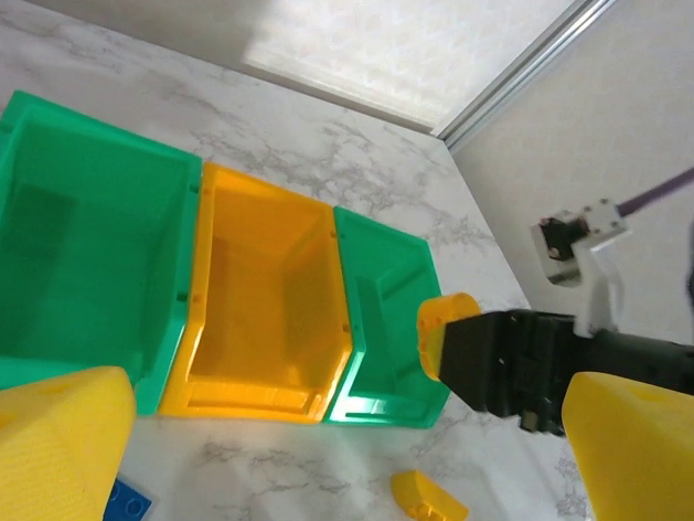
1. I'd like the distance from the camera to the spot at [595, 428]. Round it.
9 centimeters
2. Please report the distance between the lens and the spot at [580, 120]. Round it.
70 centimeters
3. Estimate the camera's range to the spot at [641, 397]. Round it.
8 centimeters
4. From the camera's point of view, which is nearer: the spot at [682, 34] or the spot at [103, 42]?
the spot at [103, 42]
